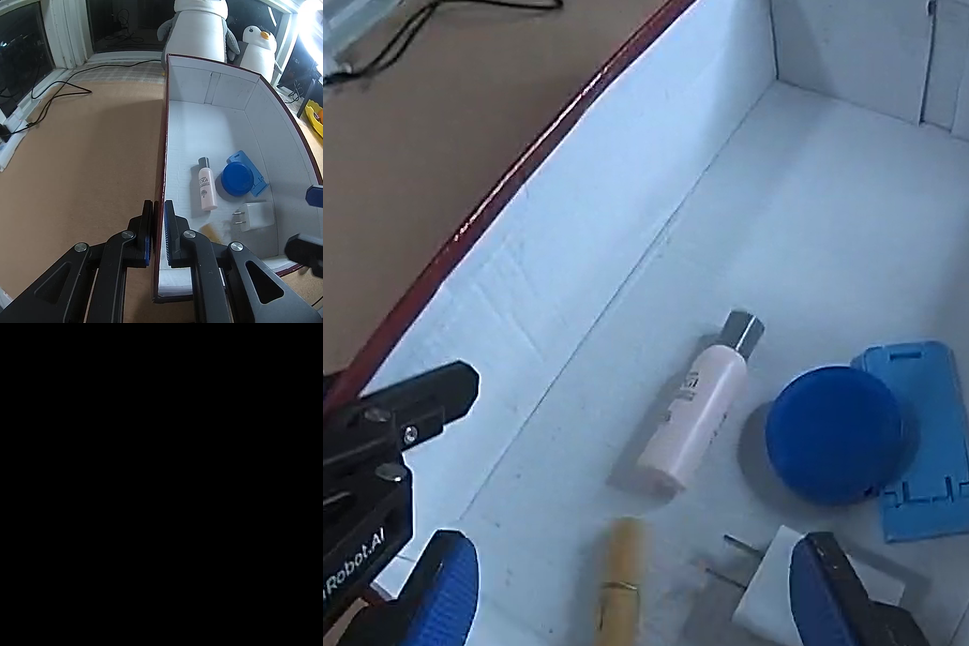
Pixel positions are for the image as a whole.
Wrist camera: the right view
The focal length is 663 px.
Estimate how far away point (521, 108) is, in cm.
36.7
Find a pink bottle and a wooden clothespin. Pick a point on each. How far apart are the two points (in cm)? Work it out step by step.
Pink bottle: at (696, 420), depth ~ 23.5 cm
Wooden clothespin: at (619, 616), depth ~ 22.0 cm
Offset across the image ~ 7.3 cm
Depth offset = 23.5 - 22.0 = 1.5 cm
Straight-line distance = sqrt(offset across the image**2 + depth offset**2) = sqrt(7.3**2 + 1.5**2) = 7.5 cm
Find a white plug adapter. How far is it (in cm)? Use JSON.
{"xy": [769, 589], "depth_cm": 19.8}
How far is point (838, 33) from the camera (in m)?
0.280
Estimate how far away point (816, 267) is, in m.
0.272
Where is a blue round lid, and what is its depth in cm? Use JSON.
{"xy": [835, 426], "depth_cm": 22.5}
